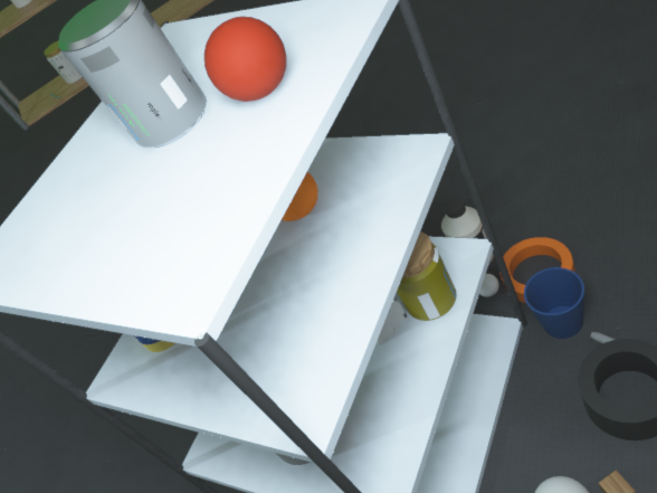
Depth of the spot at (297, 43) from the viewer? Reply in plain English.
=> The camera is 605 mm from the spot at (297, 43).
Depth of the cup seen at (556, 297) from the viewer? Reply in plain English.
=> The camera is 953 mm from the cup seen at (556, 297).
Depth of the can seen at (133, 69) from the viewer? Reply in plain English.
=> The camera is 529 mm from the can seen at (133, 69).
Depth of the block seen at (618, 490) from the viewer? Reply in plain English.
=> The camera is 766 mm from the block seen at (618, 490).
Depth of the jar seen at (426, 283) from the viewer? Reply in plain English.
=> The camera is 750 mm from the jar seen at (426, 283).
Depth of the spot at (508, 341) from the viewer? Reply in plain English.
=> The camera is 952 mm from the spot at (508, 341).
